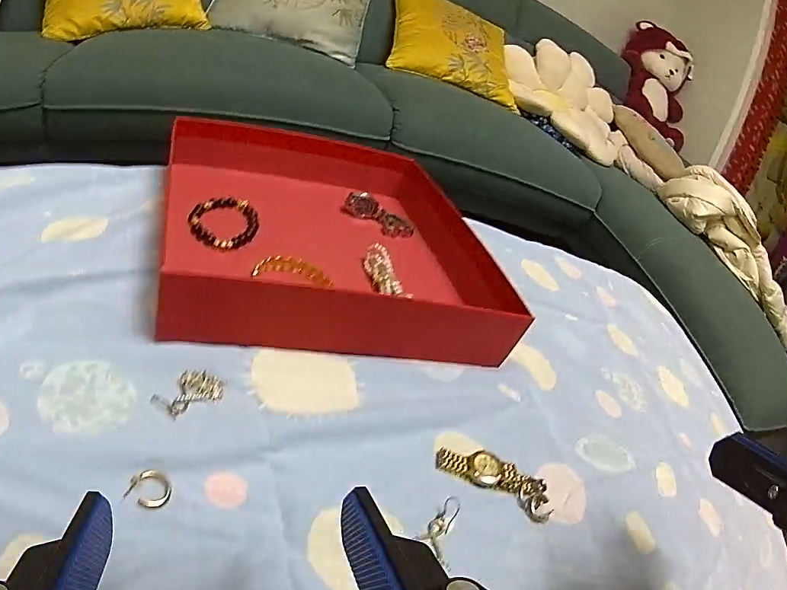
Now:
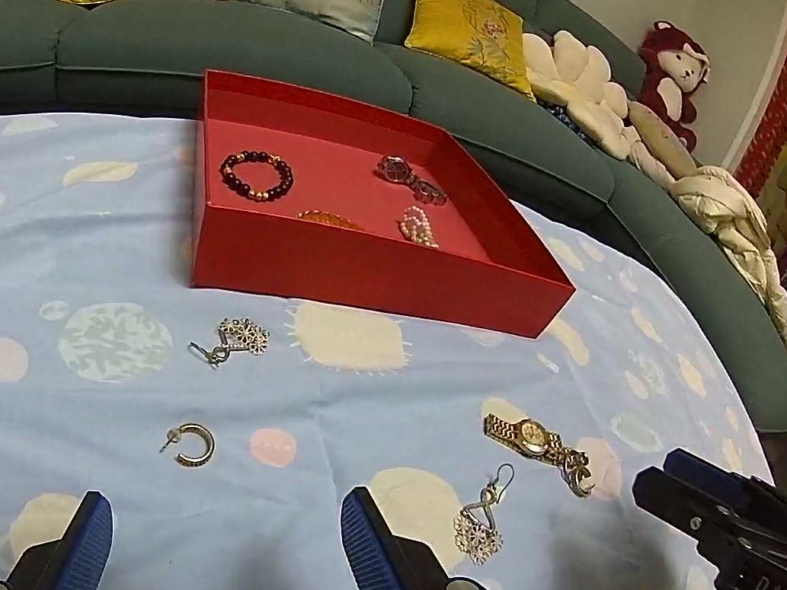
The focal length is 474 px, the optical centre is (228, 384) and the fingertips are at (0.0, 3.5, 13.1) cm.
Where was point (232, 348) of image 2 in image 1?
[191, 399]
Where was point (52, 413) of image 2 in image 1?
[30, 463]
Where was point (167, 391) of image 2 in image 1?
[132, 442]
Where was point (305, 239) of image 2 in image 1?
[262, 292]
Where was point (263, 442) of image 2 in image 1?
[217, 486]
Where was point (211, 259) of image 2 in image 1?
[173, 315]
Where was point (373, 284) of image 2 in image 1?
[330, 329]
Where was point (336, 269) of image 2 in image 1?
[292, 317]
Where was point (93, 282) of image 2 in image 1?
[67, 341]
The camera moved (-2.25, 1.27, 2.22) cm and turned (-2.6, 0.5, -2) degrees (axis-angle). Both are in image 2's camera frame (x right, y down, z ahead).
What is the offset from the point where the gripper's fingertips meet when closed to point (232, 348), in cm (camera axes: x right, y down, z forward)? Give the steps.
Same point in image 1: (191, 399)
Lens distortion: small
Without the rotation = (191, 399) rotated by (2.6, -0.5, 2) degrees = (187, 376)
Shift in x = 187 - 232 = -45 px
Pixels from centre = 187 - 228 = -41 px
Depth = (focal length * move right - pixels from centre * move ahead) / shift = (474 * (-2.25) - (-41) * 2.22) / (-45) = (-1066.5 - (-91.02)) / (-45) = -975.48 / (-45) = 21.7 cm
Right of the camera = (x - centre x) * depth / focal length = (232 - 228) * 21.7 / 474 = 0.2 cm
Down from the camera = (y - centre y) * depth / focal length = (348 - 384) * 21.7 / 474 = -1.6 cm
Offset = (right, down, depth) - fingertips = (0.2, -1.6, 21.7) - (0.0, 3.5, 13.1) = (0.2, -5.1, 8.6) cm
Would the fingertips close on that exact spot? no
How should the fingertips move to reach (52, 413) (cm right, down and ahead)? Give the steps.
Same point in image 1: (30, 463)
Lens distortion: too large to triangulate
Estimated depth ~ 18.1 cm
Right of the camera ~ -7.1 cm
Down from the camera ~ 1.2 cm
Offset = (right, down, depth) - fingertips = (-7.1, 1.2, 18.1) - (0.0, 3.5, 13.1) = (-7.1, -2.3, 5.0) cm
Would the fingertips close on that exact spot? no
